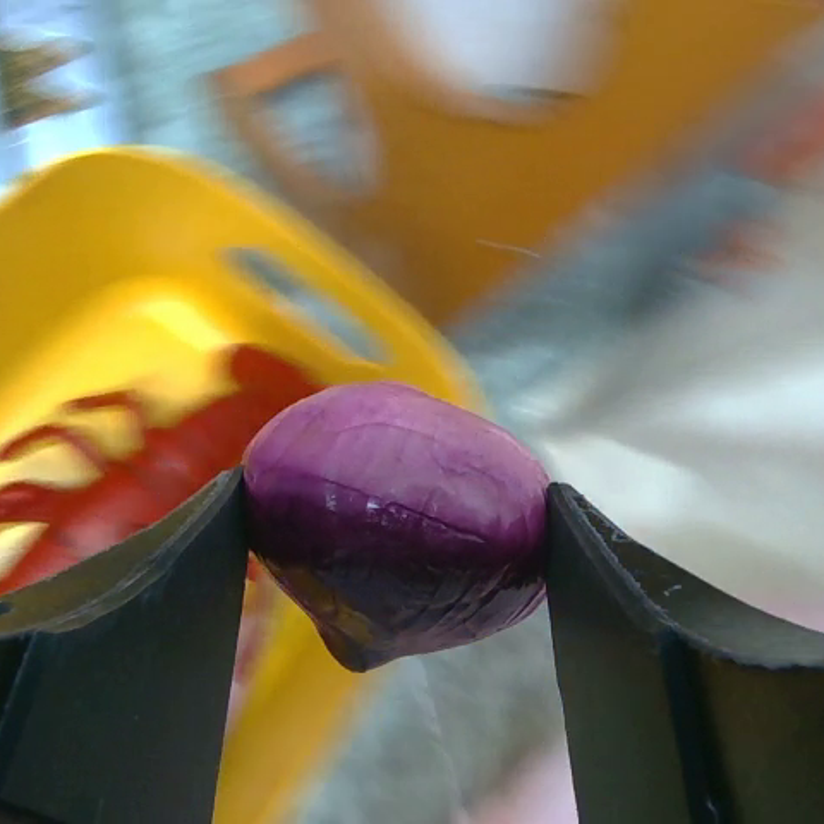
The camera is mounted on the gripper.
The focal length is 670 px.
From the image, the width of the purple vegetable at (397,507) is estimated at 0.061 m.
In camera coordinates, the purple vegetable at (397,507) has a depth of 0.123 m.
